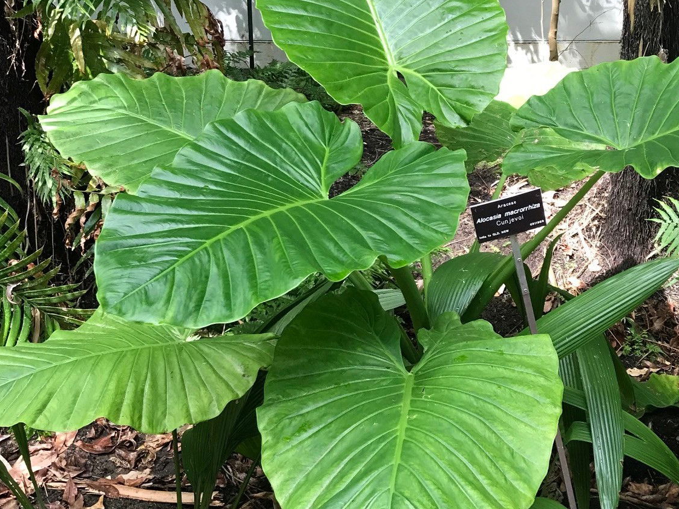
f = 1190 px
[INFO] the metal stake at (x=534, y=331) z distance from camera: 186 cm.
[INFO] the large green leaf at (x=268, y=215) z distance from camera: 148 cm.
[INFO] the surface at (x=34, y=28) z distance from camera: 235 cm.
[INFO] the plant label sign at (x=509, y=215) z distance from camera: 180 cm.
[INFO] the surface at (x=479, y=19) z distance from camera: 192 cm.
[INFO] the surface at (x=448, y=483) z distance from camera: 143 cm.
